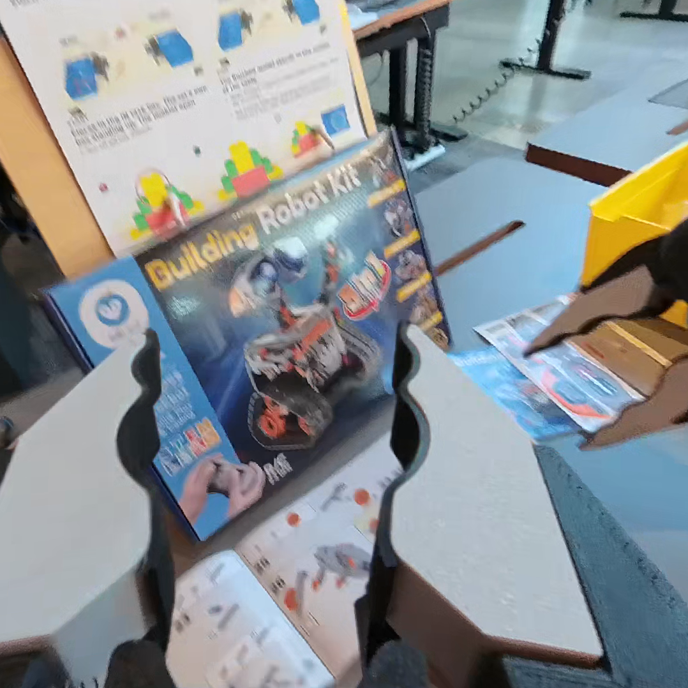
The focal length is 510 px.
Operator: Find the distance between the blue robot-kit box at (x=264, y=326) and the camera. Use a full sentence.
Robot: The camera depth at the blue robot-kit box at (x=264, y=326) is 40.3 centimeters.
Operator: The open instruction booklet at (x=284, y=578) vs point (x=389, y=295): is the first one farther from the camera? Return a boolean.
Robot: False
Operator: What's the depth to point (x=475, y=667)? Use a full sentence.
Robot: As far as I can tell, point (x=475, y=667) is 6.3 centimeters from the camera.
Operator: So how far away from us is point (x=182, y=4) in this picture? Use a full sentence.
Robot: The camera depth at point (x=182, y=4) is 40.1 centimeters.
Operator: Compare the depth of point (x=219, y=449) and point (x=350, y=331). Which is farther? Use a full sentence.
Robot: Comparing how far point (x=219, y=449) and point (x=350, y=331) are from the camera, the farther is point (x=350, y=331).
